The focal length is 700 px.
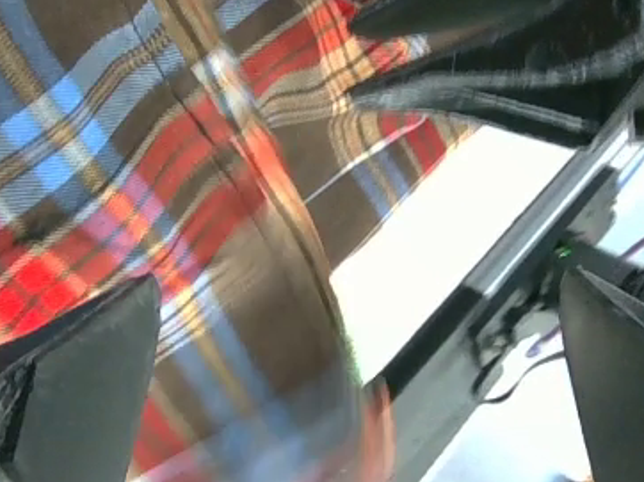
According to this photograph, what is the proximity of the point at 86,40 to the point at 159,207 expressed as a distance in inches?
1.93

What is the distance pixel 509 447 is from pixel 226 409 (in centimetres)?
47.5

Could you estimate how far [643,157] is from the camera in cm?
60.9

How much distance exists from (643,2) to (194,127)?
12.5 cm

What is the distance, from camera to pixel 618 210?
609 mm

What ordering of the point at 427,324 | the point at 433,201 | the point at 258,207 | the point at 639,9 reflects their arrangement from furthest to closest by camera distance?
1. the point at 427,324
2. the point at 433,201
3. the point at 258,207
4. the point at 639,9

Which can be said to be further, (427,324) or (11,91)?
(427,324)

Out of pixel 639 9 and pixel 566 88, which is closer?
pixel 639 9

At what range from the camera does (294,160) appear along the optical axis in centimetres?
26.5

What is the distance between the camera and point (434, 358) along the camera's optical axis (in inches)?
18.49

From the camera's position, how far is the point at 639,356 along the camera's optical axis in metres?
0.10

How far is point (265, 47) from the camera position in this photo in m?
0.22

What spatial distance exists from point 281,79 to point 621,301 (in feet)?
0.48

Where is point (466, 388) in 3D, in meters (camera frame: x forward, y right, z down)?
(0.529, 0.110, 0.111)

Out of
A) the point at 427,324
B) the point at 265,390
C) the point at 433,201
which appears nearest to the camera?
the point at 265,390

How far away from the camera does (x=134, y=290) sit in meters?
0.14

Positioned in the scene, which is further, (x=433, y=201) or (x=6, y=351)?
(x=433, y=201)

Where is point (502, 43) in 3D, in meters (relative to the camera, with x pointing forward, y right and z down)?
(0.177, 0.047, -0.052)

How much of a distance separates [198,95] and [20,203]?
0.06 m

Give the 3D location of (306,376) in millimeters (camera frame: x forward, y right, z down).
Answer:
(287, -6, 54)

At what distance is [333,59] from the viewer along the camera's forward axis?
249 millimetres

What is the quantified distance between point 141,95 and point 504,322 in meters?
0.39

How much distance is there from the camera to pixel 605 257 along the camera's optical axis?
51.1 centimetres
